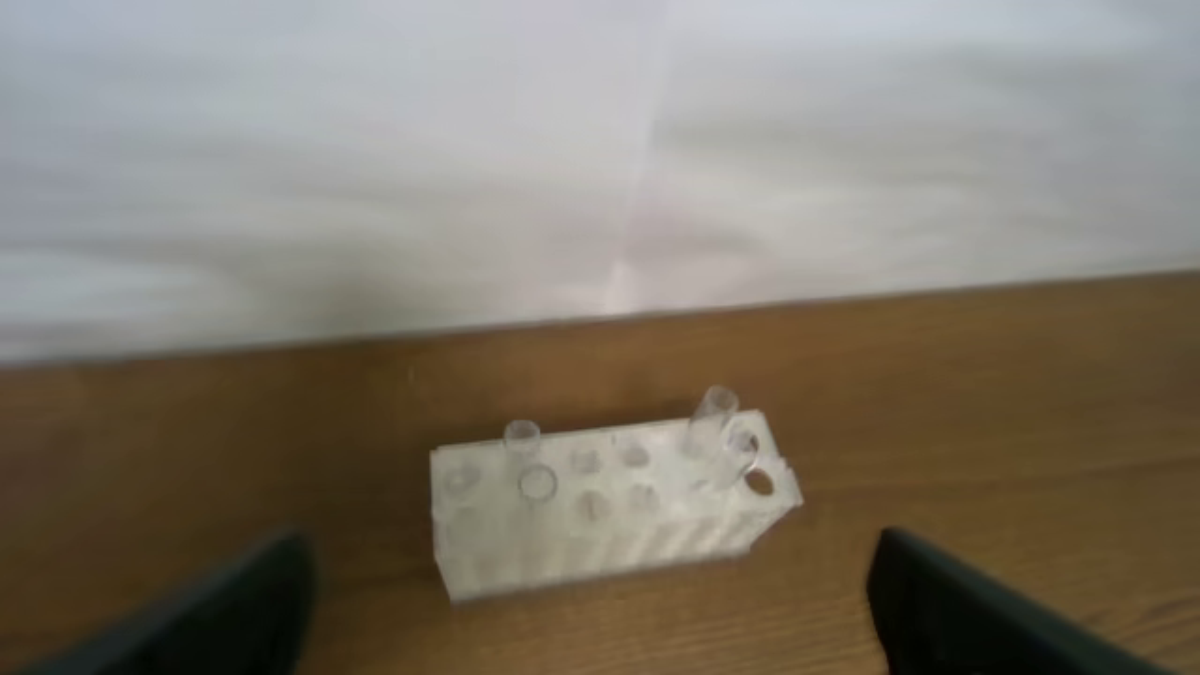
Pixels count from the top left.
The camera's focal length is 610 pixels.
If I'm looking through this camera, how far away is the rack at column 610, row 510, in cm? ~29.8 centimeters
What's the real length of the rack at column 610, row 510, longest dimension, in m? ~0.182 meters
